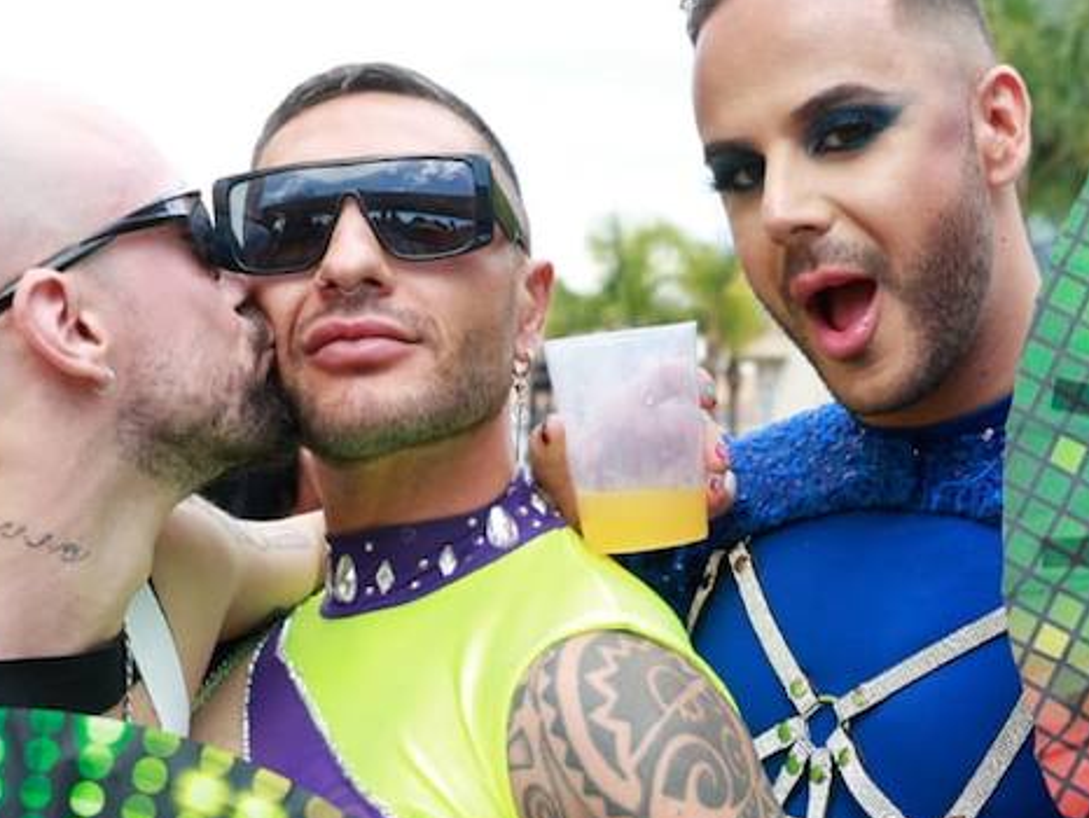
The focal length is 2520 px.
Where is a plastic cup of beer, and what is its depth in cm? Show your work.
Pixel: (632, 435)
Edges: (622, 333), (648, 548)
Apparent size = √((648 - 622)² + (548 - 333)²) = 217 px
Physical size ≈ 11.0 cm
Distance from the camera = focal length × physical size / apparent size = 2520 × 11.0 / 217 = 127.7 cm
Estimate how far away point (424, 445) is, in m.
1.24
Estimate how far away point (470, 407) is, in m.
1.24
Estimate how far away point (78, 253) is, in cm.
116.6
